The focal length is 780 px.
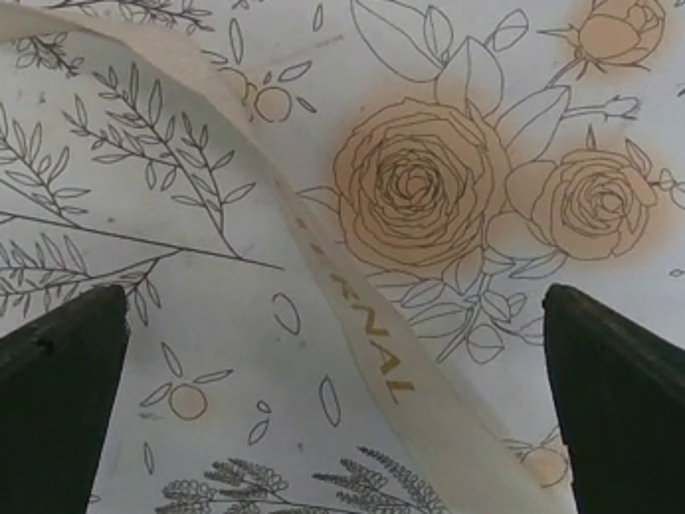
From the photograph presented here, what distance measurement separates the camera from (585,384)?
0.419 ft

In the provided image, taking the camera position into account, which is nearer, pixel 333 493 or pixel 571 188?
pixel 571 188

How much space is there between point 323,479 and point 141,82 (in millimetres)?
106

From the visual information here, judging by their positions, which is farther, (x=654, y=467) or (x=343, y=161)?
(x=343, y=161)

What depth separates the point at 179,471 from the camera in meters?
0.197

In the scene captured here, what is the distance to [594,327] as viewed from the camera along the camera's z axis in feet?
0.404

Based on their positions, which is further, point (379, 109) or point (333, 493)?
point (333, 493)

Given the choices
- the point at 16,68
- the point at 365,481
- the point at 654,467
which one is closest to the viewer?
the point at 654,467

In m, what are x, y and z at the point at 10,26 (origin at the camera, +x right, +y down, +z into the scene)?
(-0.074, -0.052, 0.169)

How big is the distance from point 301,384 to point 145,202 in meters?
0.057

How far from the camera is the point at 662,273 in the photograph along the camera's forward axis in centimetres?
18.2

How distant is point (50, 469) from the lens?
0.376 ft

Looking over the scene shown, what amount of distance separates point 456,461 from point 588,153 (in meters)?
0.081

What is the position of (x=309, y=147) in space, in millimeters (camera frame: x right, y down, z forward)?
(-7, -25, 176)

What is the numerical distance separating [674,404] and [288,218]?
105 millimetres

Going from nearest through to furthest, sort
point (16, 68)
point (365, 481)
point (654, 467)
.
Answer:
1. point (654, 467)
2. point (16, 68)
3. point (365, 481)

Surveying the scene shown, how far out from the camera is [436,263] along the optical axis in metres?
0.182

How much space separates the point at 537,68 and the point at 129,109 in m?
0.092

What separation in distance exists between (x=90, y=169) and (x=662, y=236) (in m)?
0.133

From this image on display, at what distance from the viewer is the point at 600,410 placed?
0.120 metres

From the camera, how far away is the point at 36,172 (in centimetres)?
17.8

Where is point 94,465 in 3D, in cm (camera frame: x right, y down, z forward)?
(-4.3, 3.6, 13.5)

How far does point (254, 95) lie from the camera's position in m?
0.173
